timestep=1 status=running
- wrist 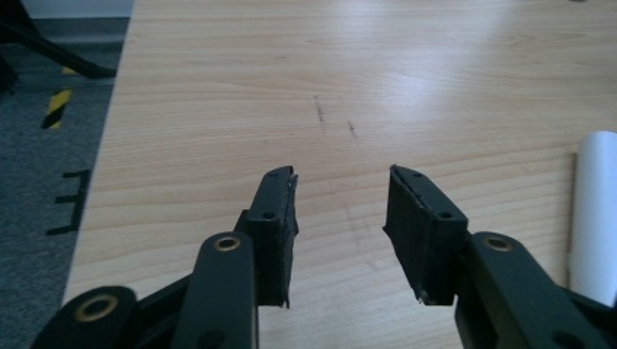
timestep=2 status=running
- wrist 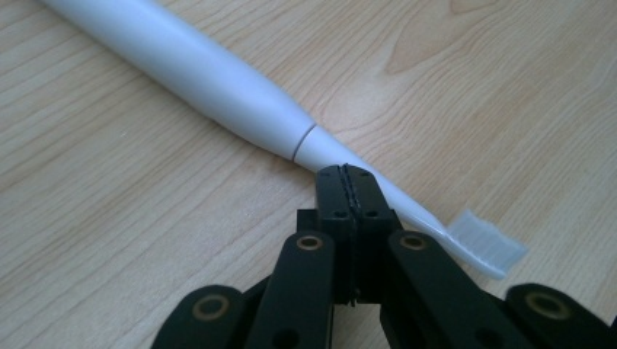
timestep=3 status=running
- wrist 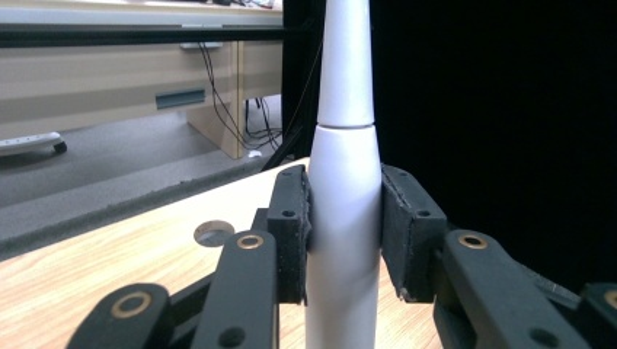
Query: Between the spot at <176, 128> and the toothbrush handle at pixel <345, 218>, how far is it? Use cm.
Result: around 220.8 centimeters
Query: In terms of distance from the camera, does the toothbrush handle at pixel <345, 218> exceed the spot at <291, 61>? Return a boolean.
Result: false
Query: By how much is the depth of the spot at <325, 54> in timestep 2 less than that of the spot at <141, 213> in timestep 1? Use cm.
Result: 3.7 centimeters
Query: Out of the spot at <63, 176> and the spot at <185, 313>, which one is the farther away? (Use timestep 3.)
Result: the spot at <63, 176>
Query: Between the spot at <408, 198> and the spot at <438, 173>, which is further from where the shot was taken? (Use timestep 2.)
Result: the spot at <438, 173>
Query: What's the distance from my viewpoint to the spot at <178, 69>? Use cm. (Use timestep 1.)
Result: around 26.5 centimeters
